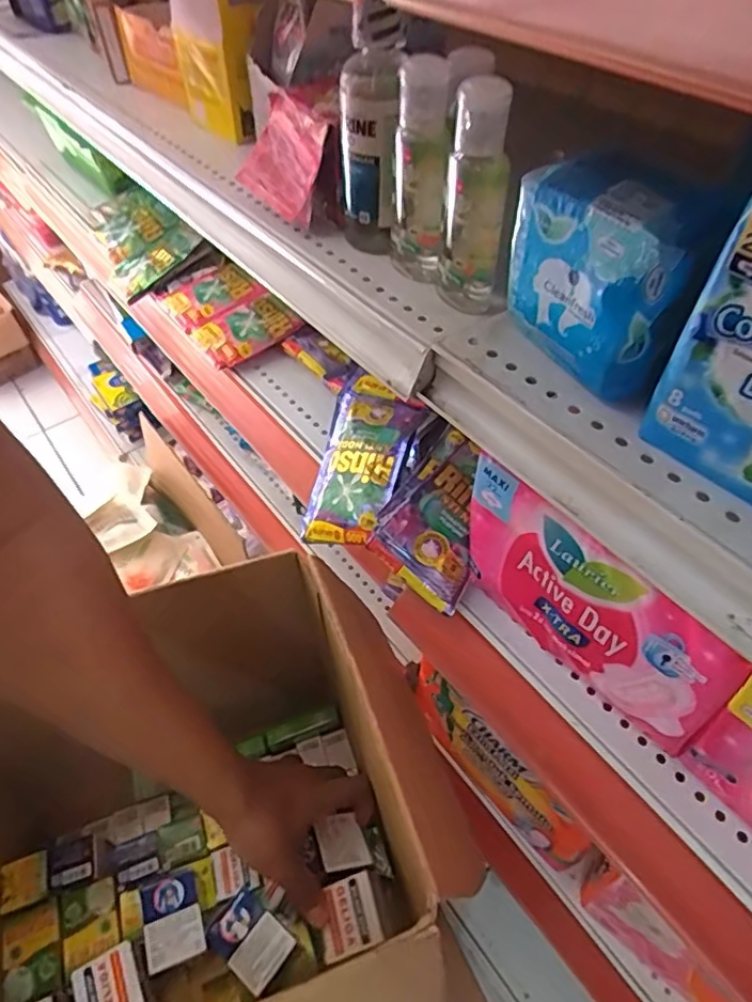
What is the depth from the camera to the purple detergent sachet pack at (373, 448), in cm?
47.1
